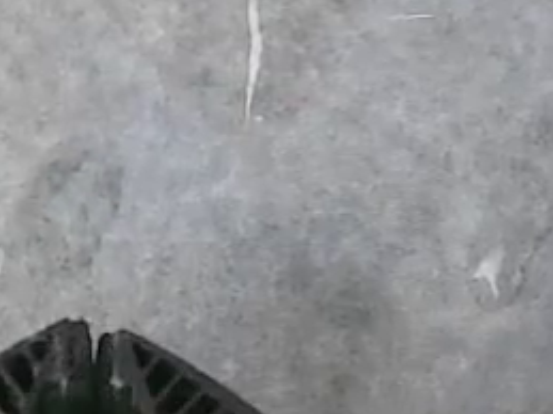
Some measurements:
What's the range from the camera to the grey mat at (428, 112), in meters? Number only.
0.186
From where this photo was taken, how far away is the spot at pixel (398, 24), in meters? Number only.
0.192
Estimate depth: the spot at pixel (184, 97). [meters] Number only.
0.187
